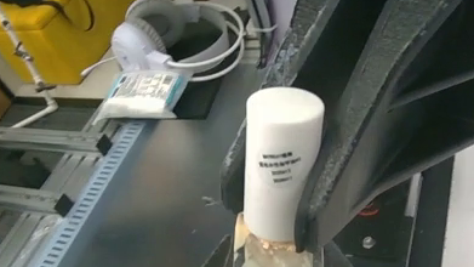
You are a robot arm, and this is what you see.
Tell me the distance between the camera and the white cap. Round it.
4 inches
